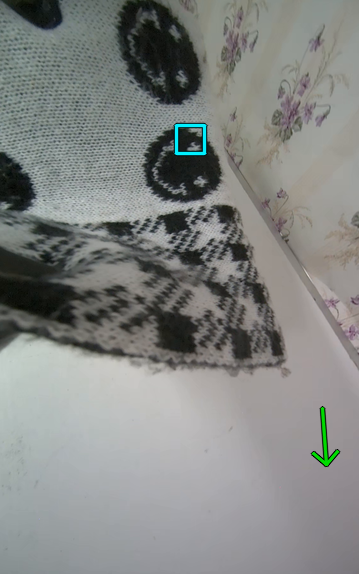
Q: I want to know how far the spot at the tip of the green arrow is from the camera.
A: 25.8 cm.
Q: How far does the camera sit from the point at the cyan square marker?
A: 17.6 cm.
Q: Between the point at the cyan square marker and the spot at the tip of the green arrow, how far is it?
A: 38.5 cm.
